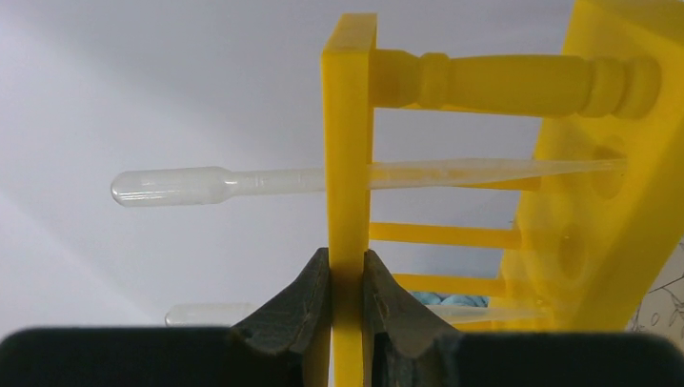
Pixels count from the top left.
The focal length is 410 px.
(1) Tell me the distance between the camera and pixel 143,286.
(a) 56.9 cm
(b) 86.6 cm
Solution: (a) 56.9 cm
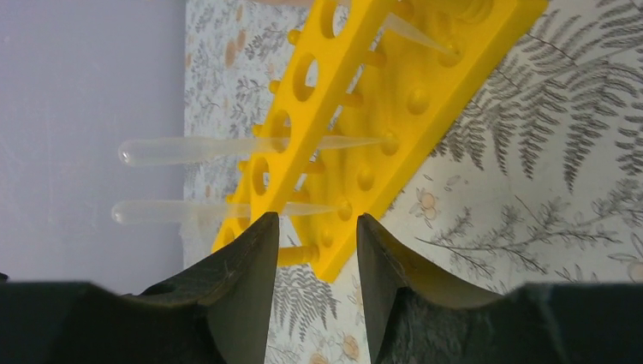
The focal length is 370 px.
(2) Tell me the distance between the camera and pixel 449,149.
(a) 36.2 cm
(b) 21.2 cm
Solution: (b) 21.2 cm
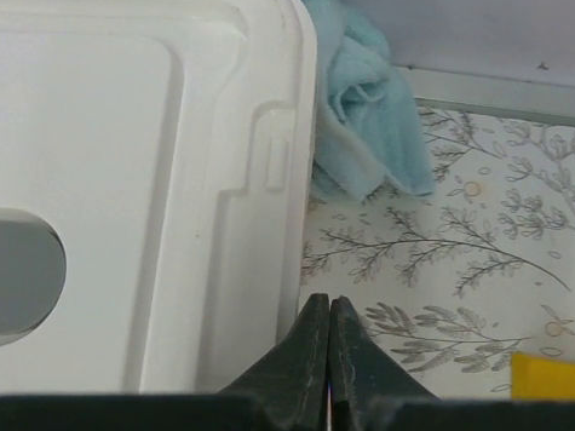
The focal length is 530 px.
(3) Tell me the distance between the camera and pixel 431,40.
(a) 16.0 cm
(b) 30.3 cm
Solution: (b) 30.3 cm
